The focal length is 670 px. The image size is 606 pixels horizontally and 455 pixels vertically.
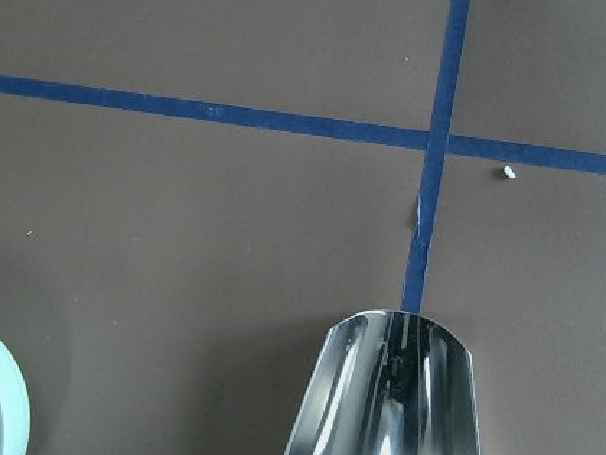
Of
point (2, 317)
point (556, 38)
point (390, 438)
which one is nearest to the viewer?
point (390, 438)

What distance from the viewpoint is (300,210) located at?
1.163 ft

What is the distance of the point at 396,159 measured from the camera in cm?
34.7

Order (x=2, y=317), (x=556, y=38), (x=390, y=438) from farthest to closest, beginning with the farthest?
1. (x=2, y=317)
2. (x=556, y=38)
3. (x=390, y=438)

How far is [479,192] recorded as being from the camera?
33.9 centimetres

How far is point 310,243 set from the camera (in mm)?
352

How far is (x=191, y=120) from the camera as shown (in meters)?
0.369

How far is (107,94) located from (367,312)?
0.188 m

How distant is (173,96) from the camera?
37.1 centimetres

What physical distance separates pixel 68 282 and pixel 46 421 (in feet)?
0.251

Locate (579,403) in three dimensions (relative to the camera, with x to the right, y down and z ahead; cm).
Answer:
(13.7, 8.8, 32.3)

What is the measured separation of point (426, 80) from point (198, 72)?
0.124 m

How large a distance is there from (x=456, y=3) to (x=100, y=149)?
0.208 meters

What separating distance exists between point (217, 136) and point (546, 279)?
0.188 m

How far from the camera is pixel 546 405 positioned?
1.070 ft

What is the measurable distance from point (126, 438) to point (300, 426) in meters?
0.106

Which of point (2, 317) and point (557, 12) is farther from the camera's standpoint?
point (2, 317)

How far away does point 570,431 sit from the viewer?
1.060 ft

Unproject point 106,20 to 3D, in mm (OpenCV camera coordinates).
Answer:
(-110, -115, 381)

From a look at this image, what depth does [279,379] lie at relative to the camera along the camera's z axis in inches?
13.81

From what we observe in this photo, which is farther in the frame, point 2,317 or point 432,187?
point 2,317

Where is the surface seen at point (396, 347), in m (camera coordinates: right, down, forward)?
(0.046, 0.059, 0.326)

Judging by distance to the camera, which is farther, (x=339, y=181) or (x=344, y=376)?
(x=339, y=181)
